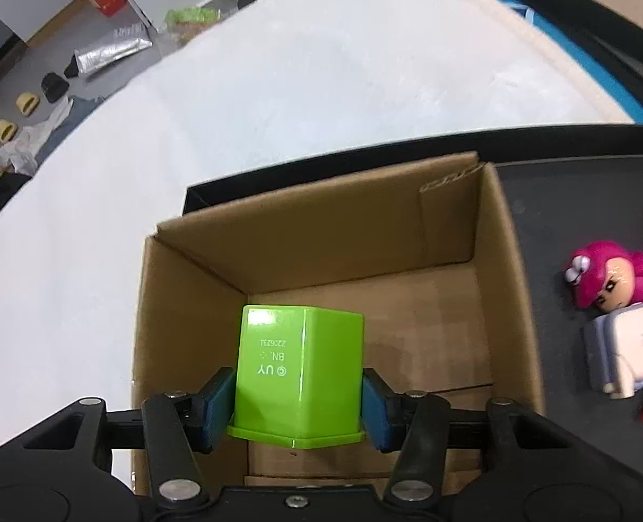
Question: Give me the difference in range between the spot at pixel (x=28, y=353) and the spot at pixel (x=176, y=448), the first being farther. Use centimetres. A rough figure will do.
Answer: 24 cm

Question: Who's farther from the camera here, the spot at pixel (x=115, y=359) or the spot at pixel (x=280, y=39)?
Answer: the spot at pixel (x=280, y=39)

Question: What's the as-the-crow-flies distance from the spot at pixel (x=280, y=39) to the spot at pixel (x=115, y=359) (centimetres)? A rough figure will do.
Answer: 33 cm

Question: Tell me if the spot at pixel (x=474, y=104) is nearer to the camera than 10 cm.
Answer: no

